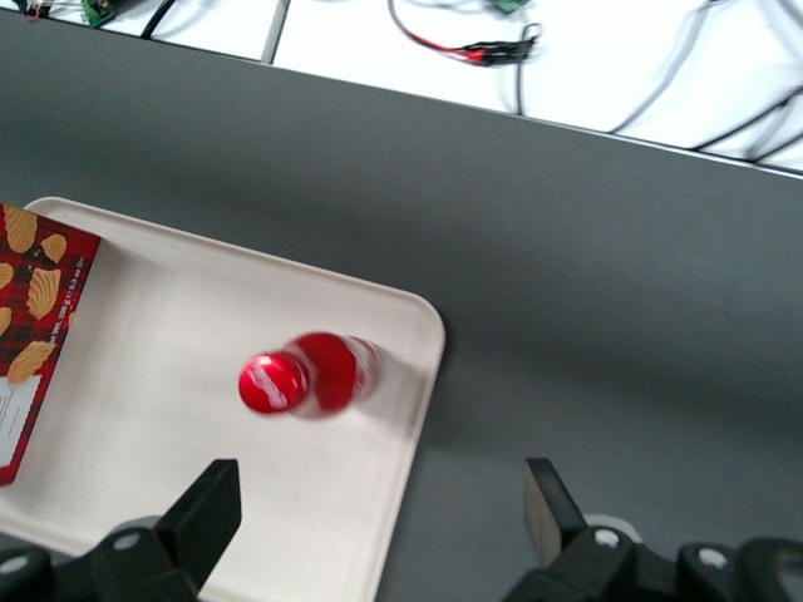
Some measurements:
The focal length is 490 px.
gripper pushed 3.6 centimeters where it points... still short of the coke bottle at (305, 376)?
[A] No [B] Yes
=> [B]
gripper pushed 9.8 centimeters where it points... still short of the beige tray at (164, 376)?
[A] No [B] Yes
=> [B]
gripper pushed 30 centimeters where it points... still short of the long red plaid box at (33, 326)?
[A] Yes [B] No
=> [B]
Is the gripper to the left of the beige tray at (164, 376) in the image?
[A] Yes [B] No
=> [B]
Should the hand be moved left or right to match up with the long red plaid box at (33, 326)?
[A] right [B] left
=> [B]
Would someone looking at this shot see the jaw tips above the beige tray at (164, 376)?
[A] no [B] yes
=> [A]
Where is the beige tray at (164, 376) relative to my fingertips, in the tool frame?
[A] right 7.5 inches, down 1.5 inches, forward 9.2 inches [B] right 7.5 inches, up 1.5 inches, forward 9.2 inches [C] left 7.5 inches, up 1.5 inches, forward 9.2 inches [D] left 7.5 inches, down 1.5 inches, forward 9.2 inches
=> [D]
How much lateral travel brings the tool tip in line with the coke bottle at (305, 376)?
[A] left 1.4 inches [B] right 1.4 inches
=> [A]
